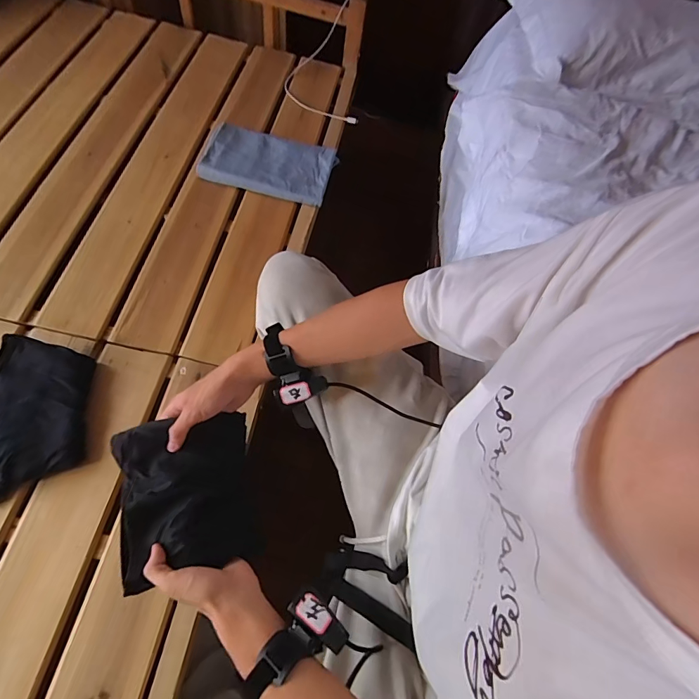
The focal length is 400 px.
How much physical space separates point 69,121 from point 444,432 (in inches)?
46.07

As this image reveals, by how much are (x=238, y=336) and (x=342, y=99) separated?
0.893 meters

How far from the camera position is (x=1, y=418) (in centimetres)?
63.5

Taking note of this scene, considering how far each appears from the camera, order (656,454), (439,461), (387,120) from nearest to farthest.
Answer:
1. (656,454)
2. (439,461)
3. (387,120)

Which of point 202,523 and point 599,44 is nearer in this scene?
point 202,523

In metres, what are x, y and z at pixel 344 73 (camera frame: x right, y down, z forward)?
(-0.014, -0.863, 1.248)

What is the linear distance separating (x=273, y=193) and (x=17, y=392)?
24.53 inches

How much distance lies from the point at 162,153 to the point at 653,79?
1.308 m

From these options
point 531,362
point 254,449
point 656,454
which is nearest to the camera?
point 656,454

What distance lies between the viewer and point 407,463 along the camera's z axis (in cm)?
56.6

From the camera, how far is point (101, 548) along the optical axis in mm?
615

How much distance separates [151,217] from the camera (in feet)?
2.851

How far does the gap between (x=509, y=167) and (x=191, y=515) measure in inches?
34.14

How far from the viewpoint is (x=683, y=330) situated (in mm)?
207

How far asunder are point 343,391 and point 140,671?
488 mm

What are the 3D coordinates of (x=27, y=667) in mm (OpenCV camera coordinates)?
(-453, 447, 561)

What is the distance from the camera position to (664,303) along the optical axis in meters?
0.230

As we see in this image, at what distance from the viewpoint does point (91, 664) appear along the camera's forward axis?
55.4 centimetres

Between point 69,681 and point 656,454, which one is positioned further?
point 69,681

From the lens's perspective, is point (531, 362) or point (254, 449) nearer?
point (531, 362)

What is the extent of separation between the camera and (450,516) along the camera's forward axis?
413 millimetres

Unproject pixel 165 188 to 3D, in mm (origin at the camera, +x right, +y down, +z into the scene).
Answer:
(-421, -368, 914)

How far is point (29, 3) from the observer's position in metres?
1.271
